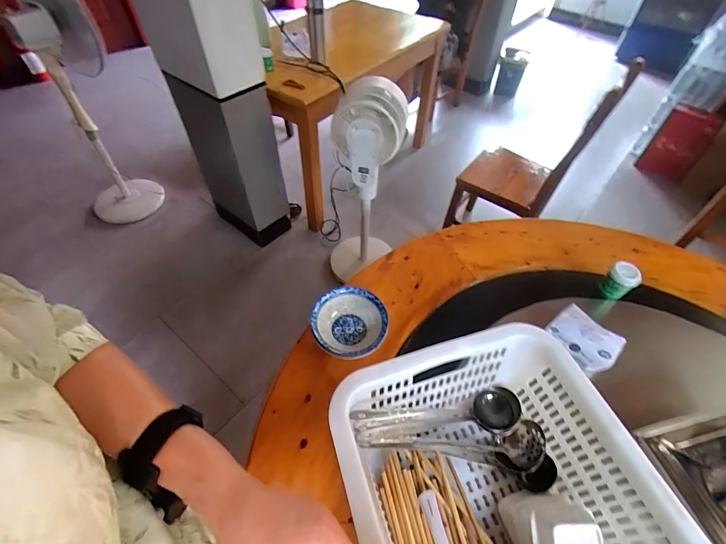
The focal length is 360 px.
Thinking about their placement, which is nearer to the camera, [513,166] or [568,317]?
[568,317]

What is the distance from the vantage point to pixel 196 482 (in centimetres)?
26.3

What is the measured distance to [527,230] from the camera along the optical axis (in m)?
1.005

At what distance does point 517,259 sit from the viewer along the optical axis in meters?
0.952

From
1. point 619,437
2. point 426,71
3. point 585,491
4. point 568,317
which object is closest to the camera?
point 619,437

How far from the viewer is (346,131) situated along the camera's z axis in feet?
3.992

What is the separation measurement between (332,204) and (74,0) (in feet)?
4.721

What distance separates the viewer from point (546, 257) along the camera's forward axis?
95.8 centimetres

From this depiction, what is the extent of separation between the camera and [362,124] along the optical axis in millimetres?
1188

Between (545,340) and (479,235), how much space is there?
1.587 ft

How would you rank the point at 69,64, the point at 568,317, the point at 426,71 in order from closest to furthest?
the point at 568,317, the point at 69,64, the point at 426,71

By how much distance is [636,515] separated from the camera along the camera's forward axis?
0.451 m

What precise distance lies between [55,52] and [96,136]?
18.12 inches

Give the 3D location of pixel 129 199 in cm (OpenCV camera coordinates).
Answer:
(-146.3, -45.2, 223.1)

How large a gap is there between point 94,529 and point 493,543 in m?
0.536

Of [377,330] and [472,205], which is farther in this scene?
[472,205]

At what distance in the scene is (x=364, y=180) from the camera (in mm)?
1364

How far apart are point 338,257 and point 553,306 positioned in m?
1.267

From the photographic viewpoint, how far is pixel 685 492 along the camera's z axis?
51.8 centimetres

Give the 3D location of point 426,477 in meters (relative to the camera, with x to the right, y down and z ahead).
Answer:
(0.100, 0.326, 0.564)

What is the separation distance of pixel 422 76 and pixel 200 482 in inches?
103.86

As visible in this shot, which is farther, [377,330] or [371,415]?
[377,330]

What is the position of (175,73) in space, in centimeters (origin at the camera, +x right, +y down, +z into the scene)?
(-77.0, -81.6, 146.2)
